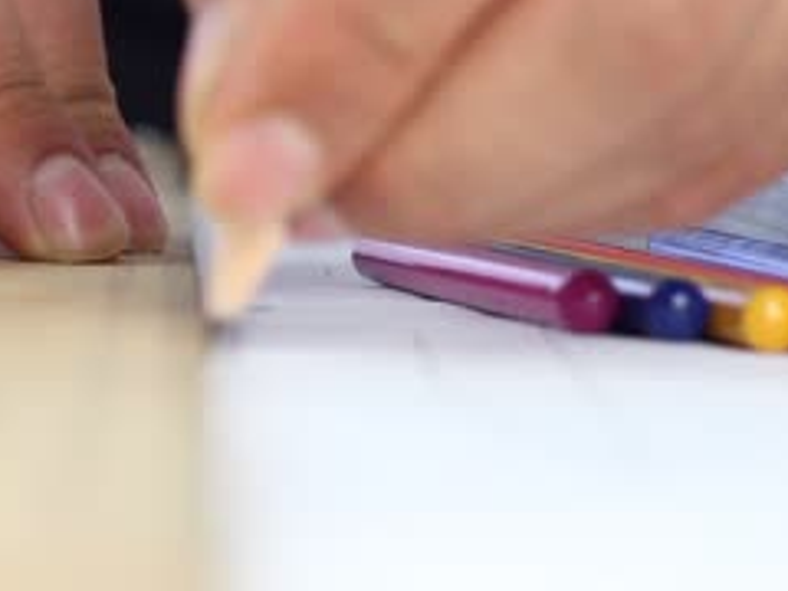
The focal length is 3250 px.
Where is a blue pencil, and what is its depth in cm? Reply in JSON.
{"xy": [638, 297], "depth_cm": 59.8}
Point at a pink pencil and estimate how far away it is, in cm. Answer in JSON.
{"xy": [494, 284], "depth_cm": 61.5}
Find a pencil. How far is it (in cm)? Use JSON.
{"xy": [727, 323], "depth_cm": 60.0}
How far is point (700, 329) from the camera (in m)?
0.601
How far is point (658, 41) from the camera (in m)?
0.446
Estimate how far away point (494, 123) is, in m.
0.451
